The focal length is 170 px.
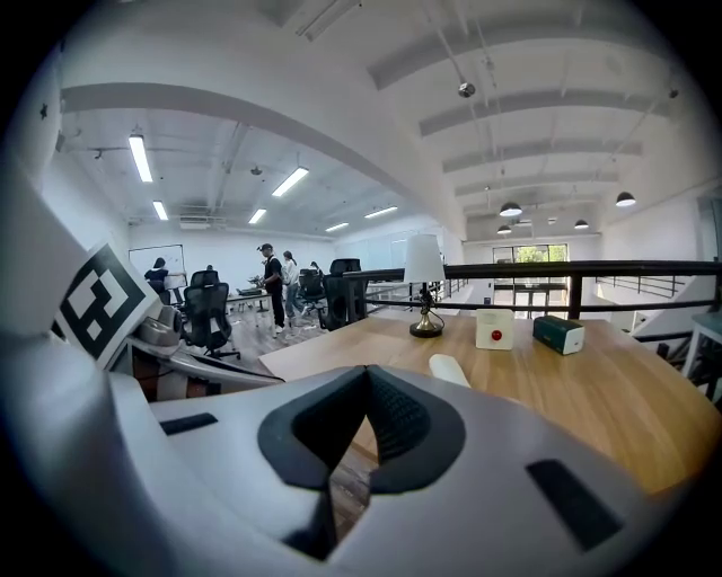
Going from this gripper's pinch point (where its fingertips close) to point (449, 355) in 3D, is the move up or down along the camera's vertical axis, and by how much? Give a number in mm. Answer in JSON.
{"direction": "down", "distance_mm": 154}

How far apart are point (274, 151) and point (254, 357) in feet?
12.767

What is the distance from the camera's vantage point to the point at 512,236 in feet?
14.889

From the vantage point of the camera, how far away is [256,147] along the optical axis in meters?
2.487

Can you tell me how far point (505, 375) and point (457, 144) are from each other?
4.380 meters

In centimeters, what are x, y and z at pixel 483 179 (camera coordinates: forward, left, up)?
(362.2, -327.8, 288.8)

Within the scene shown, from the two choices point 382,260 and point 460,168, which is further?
point 382,260

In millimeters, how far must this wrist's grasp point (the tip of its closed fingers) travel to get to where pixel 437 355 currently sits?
384

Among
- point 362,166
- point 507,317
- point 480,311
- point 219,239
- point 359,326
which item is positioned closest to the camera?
point 507,317

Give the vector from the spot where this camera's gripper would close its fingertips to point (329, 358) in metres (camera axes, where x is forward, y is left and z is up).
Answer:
(0.393, 0.096, -0.176)

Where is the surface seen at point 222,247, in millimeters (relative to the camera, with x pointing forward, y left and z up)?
(4813, 4832, 1313)

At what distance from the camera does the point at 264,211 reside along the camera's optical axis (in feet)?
14.336

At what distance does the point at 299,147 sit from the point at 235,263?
444.2 cm

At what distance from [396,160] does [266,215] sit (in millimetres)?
5616

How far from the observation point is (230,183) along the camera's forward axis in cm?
344.4

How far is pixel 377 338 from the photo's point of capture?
2.111 feet

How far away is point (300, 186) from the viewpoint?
4.404 meters

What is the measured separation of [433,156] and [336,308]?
13.202ft

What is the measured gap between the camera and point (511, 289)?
511.1 cm

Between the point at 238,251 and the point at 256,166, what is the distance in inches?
129.23

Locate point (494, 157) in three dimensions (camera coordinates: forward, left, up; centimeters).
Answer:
(275.1, -301.8, 295.0)

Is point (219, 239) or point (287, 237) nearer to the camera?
point (219, 239)

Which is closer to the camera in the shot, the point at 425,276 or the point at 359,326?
the point at 425,276

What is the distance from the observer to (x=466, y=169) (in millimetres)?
3396

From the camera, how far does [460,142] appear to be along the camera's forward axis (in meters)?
2.643

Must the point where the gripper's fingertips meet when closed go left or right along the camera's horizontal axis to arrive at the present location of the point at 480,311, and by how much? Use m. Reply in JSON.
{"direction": "right", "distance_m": 0.394}

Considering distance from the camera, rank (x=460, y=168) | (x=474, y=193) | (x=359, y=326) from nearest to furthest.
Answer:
(x=359, y=326)
(x=460, y=168)
(x=474, y=193)
